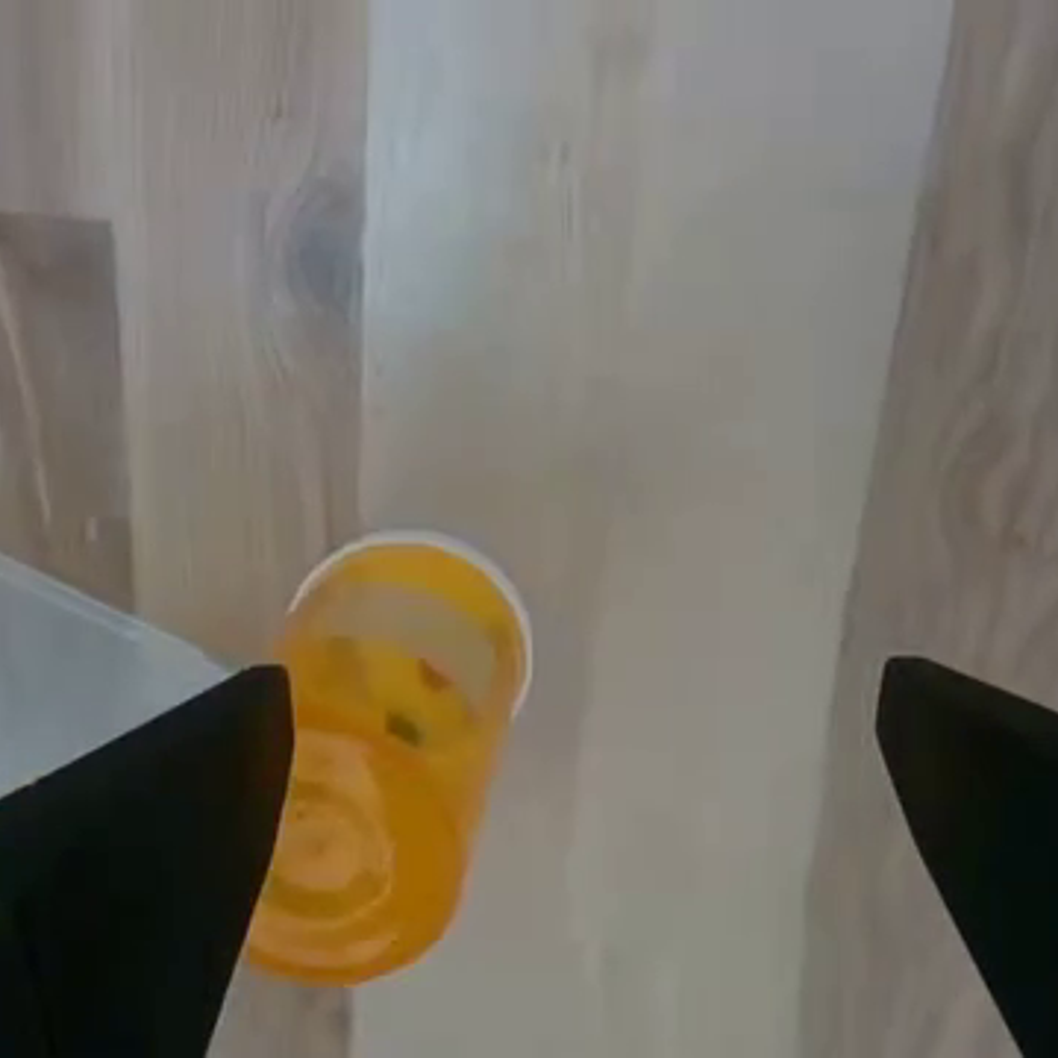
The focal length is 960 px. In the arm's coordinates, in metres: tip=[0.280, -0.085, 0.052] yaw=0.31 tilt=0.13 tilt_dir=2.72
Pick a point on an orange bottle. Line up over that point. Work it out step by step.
Orange bottle: pixel (377, 612)
Spot straight below the gripper: (586, 560)
Error right in the image ≈ -0.034 m
Error up in the image ≈ -0.005 m
Image right, in the arm's axes = (cos(yaw), sin(yaw)) = (cos(0.31), sin(0.31)) = (0.952, 0.305)
Image up, in the arm's axes = (-sin(yaw), cos(yaw)) = (-0.305, 0.952)
Move = error right * image right + error up * image up = -0.034 * (0.952, 0.305) + (-0.005) * (-0.305, 0.952) = (-0.031, -0.015) m
Target = tip + move = (0.280, -0.085) + (-0.031, -0.015) = (0.249, -0.100) m
Length of the move = sqrt((-0.031)^2 + (-0.015)^2) = 0.034 m
Lined up before the move (within 0.02 m)? 0.034 >= 0.02, so no
